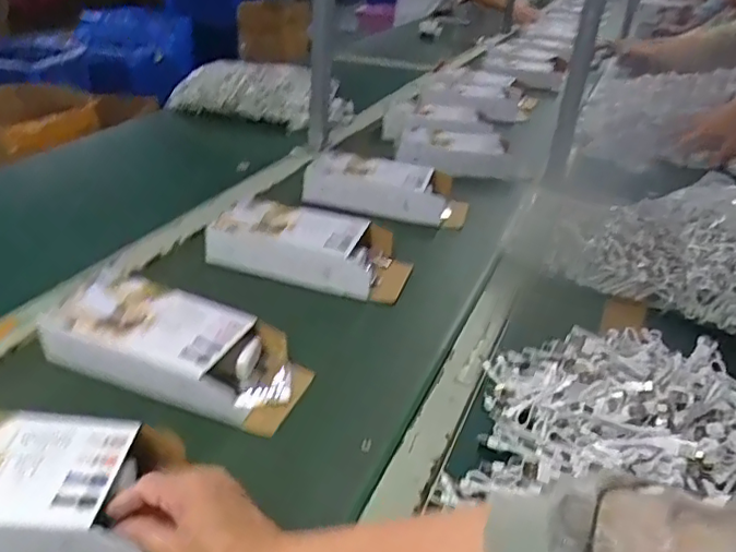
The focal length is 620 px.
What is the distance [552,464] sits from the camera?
474mm

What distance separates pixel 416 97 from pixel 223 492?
1.099 m

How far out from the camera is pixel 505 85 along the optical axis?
4.994ft

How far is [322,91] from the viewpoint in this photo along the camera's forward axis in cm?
111.0

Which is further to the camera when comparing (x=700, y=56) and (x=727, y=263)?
(x=700, y=56)

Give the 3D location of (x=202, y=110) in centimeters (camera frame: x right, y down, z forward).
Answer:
(-35.6, -35.6, 133.9)

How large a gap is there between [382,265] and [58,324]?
1.292 feet

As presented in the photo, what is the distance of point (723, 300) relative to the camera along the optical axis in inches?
28.30

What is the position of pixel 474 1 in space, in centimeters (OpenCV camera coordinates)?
(45.9, -118.4, 268.3)

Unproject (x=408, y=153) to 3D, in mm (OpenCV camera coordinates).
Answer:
(73, -218, 1105)

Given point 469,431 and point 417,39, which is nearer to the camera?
point 469,431

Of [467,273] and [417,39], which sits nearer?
[467,273]

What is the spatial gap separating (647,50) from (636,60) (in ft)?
0.126

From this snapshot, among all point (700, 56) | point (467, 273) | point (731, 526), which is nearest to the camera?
point (731, 526)

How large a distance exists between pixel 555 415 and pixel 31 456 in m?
0.415

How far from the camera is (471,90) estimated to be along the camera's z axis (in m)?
1.469

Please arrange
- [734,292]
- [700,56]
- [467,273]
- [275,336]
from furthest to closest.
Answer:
[700,56] > [467,273] > [734,292] > [275,336]

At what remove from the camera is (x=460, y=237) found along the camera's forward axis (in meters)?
0.950

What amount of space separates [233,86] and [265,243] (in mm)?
623

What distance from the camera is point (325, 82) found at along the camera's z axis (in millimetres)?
1095

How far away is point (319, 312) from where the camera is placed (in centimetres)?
77.1

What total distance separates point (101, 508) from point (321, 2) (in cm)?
92.4

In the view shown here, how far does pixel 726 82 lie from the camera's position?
5.155 ft
